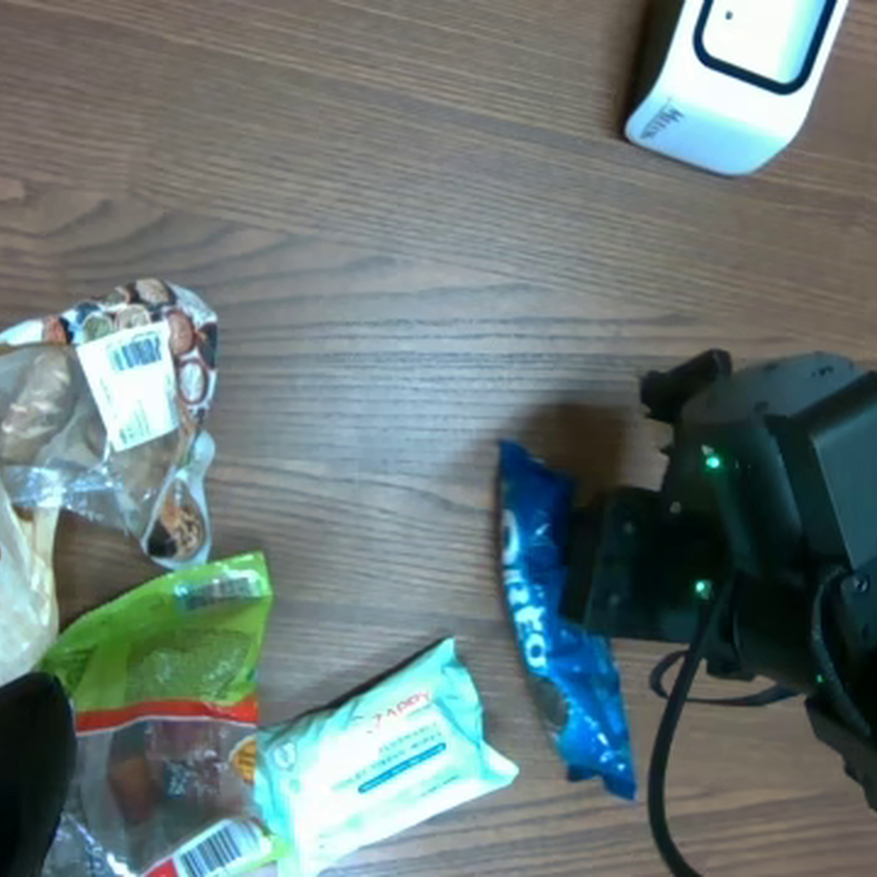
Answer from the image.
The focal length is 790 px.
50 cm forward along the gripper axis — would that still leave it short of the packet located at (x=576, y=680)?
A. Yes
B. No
B
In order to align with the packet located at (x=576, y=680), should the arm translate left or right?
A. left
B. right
B
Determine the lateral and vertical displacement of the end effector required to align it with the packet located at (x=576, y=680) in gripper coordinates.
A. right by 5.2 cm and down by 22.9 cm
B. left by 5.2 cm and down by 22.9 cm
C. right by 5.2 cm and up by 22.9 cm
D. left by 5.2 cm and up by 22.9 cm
A
